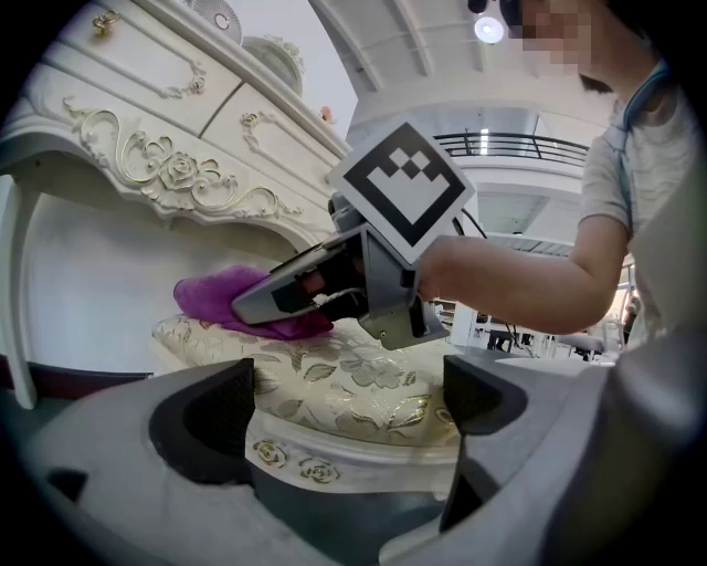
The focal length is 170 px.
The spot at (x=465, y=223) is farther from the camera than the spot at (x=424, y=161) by 74.2 in.
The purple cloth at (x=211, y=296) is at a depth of 5.1 in.
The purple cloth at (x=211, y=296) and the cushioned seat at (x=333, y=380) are 5.3 in apart.
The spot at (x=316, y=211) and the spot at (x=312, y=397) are 10.2 in apart.
